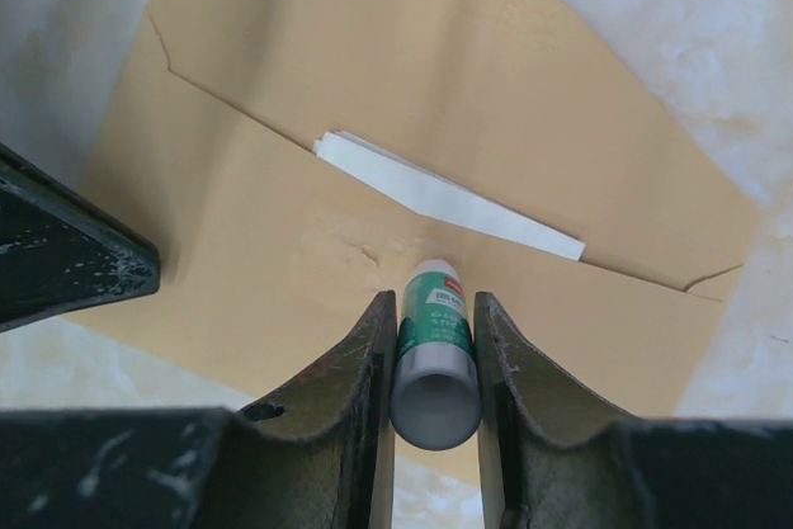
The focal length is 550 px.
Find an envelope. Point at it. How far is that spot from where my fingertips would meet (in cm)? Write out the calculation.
Where the fingertips would meet: pixel (441, 304), depth ≈ 14.9 cm
Envelope: pixel (430, 56), depth ≈ 18.4 cm
Forward = object depth - fingertip depth = 18.4 - 14.9 = 3.5 cm
Right of the fingertips ≈ -0.4 cm
Down from the fingertips ≈ -7.8 cm
Distance = √(forward² + right² + down²) = √(3.5² + (-0.4)² + (-7.8)²) = 8.6 cm
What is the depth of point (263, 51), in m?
0.183
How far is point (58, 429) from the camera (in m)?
0.033
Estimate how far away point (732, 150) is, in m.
0.189
